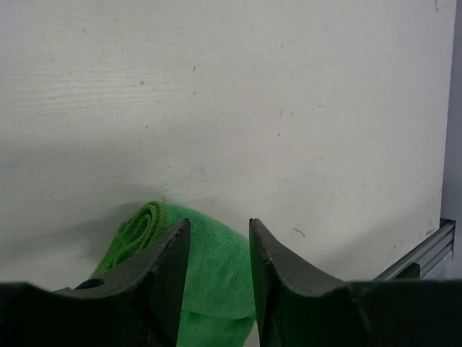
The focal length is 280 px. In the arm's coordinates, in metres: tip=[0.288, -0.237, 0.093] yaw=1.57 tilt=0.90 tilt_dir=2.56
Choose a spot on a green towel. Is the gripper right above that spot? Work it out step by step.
Green towel: pixel (219, 306)
Spot straight below the gripper: (174, 201)
Gap right in the picture ≈ 0.027 m
Gap up in the picture ≈ -0.081 m
Picture right, in the arm's axes = (cos(yaw), sin(yaw)) = (cos(1.57), sin(1.57)) = (0.001, 1.000)
Picture up, in the arm's axes = (-sin(yaw), cos(yaw)) = (-1.000, 0.001)
Move = gap right × picture right + gap up × picture up = 0.027 × (0.001, 1.000) + (-0.081) × (-1.000, 0.001) = (0.081, 0.027) m
Goal = tip + move = (0.288, -0.237) + (0.081, 0.027) = (0.369, -0.210) m
Length of the move = √(0.081² + 0.027²) = 0.085 m
Lined up (within 0.02 m)? 0.085 ≥ 0.02, so no
